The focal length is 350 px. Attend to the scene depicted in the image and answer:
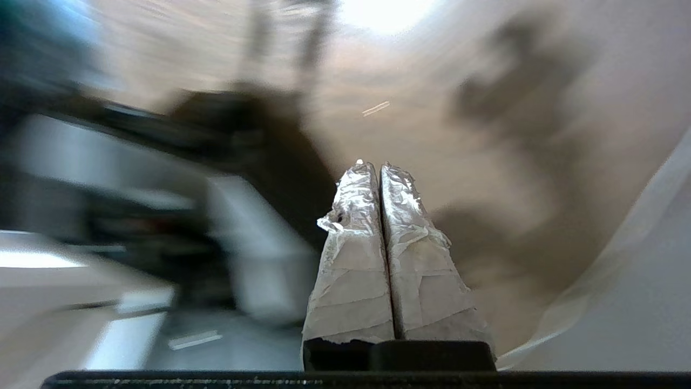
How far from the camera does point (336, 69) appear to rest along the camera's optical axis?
0.563 meters

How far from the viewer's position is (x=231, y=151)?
466 millimetres

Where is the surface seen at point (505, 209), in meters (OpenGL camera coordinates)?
(0.278, -0.022, -0.611)

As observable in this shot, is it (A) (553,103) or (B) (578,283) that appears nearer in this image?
(A) (553,103)

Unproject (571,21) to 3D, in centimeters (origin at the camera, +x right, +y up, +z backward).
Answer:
(29.6, 23.2, -45.4)

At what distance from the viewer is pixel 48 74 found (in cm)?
64.7

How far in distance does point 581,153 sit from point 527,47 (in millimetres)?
185

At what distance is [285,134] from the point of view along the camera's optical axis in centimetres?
64.5

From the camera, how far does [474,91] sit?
0.527 meters

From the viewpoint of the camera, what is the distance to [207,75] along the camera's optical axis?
627mm

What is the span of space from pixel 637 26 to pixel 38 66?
962mm

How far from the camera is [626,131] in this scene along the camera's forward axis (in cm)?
50.1

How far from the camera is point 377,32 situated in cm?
52.1

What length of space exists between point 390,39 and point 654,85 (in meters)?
0.366

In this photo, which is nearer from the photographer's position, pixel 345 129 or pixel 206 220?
pixel 206 220

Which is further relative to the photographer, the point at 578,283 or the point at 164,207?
the point at 578,283

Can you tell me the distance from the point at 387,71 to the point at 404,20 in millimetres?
74

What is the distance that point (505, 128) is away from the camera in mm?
543

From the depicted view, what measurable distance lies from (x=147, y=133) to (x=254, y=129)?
0.655 feet

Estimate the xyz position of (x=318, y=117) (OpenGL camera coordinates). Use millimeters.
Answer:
(-52, 141, -613)

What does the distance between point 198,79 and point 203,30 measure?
0.088 metres
